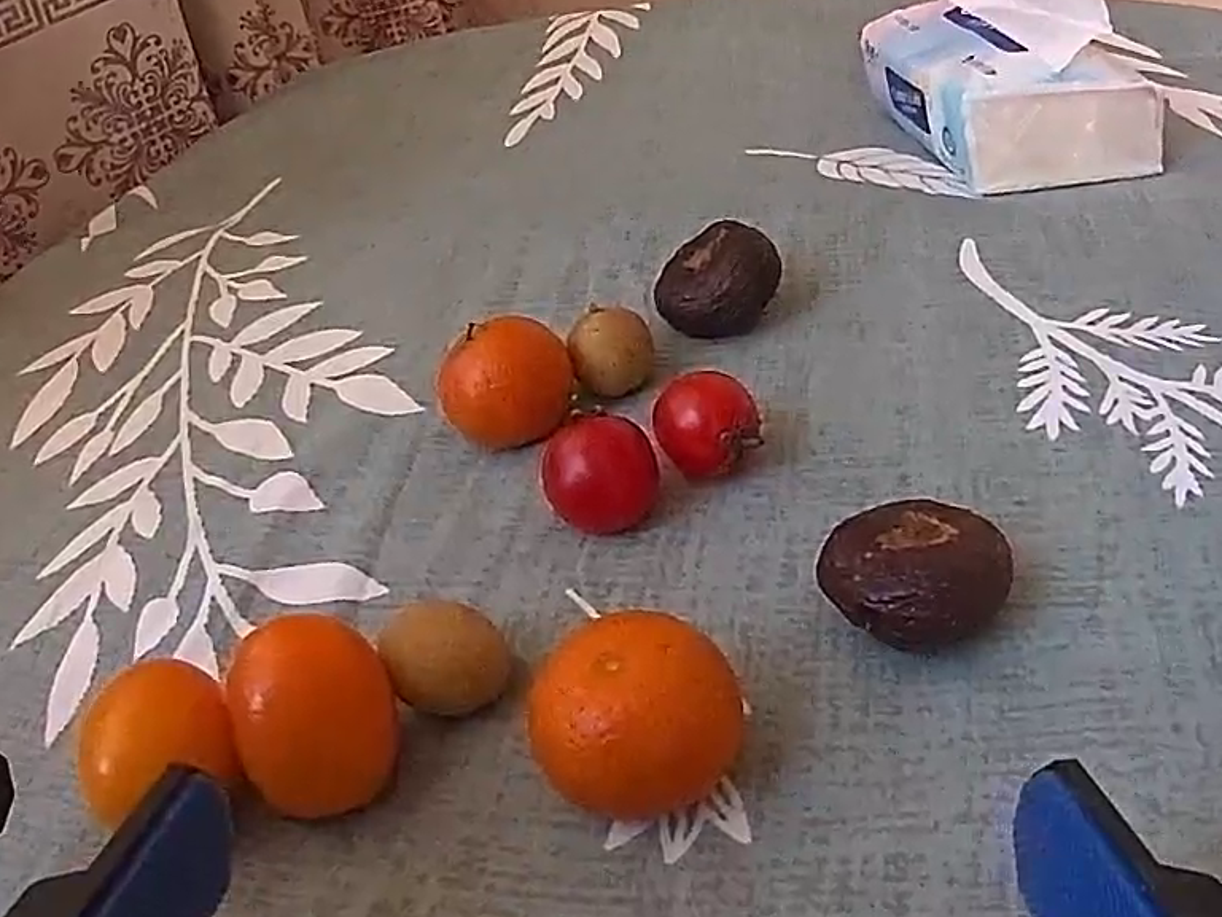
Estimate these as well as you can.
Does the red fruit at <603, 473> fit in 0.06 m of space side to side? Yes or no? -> Yes
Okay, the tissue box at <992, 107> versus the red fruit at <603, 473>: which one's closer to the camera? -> red fruit
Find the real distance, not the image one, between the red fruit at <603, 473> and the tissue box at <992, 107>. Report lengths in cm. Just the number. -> 22.0
